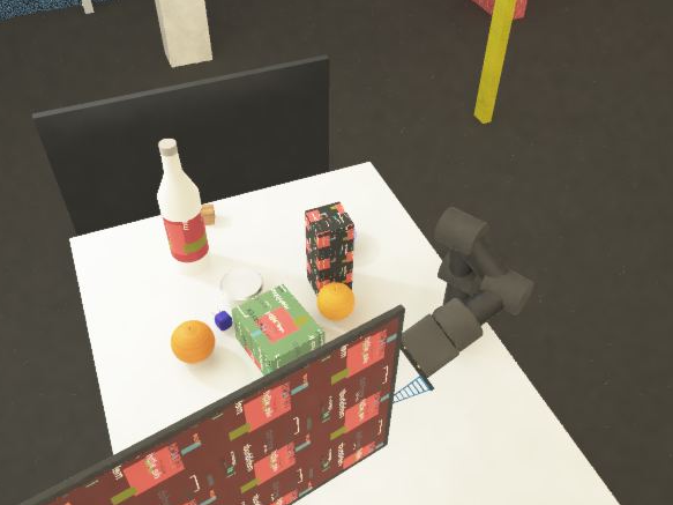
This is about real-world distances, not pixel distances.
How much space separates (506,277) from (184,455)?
1.800 feet

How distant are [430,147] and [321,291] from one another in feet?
5.839

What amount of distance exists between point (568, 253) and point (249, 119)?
1337mm

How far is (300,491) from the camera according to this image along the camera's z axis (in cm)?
88.4

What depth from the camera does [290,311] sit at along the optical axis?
1.174 metres

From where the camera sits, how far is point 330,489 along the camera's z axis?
1.034 meters

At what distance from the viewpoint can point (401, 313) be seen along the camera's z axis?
0.737 m

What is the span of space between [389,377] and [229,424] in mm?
228

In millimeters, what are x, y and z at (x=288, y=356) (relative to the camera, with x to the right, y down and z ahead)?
(-82, 176, 1121)

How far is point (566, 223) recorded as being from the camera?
2.553 metres

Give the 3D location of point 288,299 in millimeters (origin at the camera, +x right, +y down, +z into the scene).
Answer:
(-87, 85, 1193)

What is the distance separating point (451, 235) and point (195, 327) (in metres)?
0.479

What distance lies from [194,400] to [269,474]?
382 millimetres

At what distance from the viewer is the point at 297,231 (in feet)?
4.720

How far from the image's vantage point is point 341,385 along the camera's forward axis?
0.761m

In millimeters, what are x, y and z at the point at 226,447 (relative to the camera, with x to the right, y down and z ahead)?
(-116, 207, 702)

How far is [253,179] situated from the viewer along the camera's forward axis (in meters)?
1.884

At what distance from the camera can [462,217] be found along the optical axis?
100.7cm
